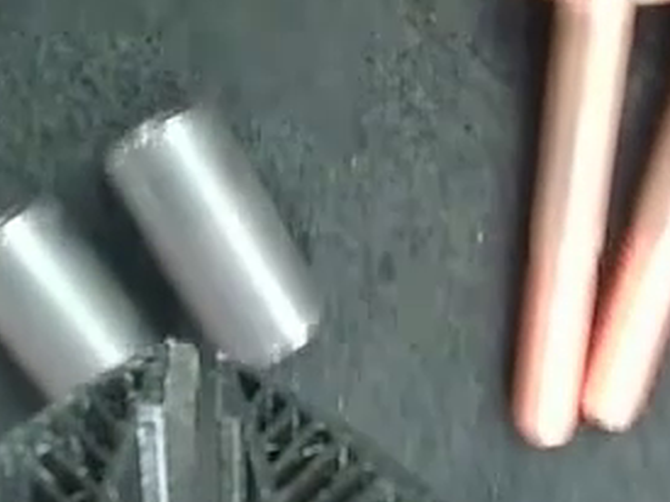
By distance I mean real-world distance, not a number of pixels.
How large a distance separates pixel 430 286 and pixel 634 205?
3.2 cm

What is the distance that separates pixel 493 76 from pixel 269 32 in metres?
0.03

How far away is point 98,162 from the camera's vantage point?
0.17 m

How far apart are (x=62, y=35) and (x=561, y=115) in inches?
2.87

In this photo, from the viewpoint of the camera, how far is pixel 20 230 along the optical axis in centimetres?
15.4

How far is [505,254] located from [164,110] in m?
0.06

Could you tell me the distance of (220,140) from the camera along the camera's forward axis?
156 mm

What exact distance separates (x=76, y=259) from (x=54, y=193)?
0.51 inches

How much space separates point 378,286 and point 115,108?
0.161 feet

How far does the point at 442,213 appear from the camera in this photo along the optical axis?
170 mm

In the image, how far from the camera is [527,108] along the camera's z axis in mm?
166

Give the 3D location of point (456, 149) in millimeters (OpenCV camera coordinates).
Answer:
(18, -15, 167)

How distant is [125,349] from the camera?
0.535 ft

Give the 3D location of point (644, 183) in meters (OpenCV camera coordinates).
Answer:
(0.044, -0.010, 0.165)

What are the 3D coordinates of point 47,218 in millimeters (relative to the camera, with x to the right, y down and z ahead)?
(-42, -5, 159)

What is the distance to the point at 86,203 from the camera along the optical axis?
167 millimetres

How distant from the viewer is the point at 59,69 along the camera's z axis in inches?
6.34

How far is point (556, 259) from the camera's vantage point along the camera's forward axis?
16.5 cm
